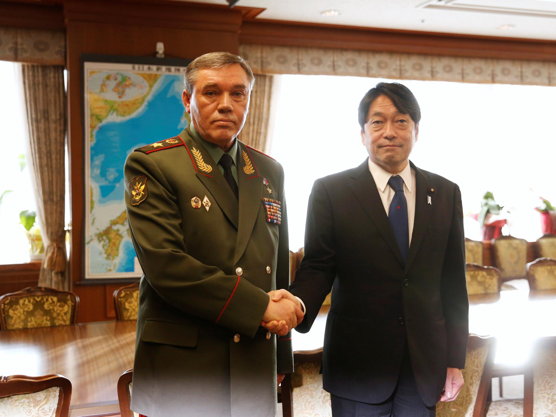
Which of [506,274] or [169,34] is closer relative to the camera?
[169,34]

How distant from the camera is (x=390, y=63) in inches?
232

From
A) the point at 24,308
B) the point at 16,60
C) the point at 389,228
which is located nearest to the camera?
the point at 389,228

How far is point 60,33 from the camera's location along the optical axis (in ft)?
15.8

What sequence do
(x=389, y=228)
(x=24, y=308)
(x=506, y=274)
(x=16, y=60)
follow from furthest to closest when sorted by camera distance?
(x=506, y=274), (x=16, y=60), (x=24, y=308), (x=389, y=228)

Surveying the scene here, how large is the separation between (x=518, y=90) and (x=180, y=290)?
273 inches

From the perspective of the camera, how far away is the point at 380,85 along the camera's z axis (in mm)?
1648

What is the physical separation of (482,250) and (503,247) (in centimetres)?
22

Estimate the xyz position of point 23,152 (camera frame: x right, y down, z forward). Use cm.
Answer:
(-251, -55, 520)

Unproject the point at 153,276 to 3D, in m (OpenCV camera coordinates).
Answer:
(-0.30, 0.16, 1.28)

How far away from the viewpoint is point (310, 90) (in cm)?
615

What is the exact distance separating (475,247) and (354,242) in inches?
176

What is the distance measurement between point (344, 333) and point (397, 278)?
0.24 metres

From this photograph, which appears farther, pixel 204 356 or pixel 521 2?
pixel 521 2

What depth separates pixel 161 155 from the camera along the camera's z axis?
4.61 ft

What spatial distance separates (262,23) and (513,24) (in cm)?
267

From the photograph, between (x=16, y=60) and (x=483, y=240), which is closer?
(x=16, y=60)

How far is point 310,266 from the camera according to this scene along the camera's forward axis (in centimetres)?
166

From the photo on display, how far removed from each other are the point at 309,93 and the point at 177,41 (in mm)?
1840

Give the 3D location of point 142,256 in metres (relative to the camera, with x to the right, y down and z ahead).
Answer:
(-0.34, 0.12, 1.31)

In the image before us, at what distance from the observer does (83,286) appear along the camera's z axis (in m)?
4.69

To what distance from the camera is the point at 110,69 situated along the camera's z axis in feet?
15.1

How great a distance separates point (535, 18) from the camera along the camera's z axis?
5365 millimetres
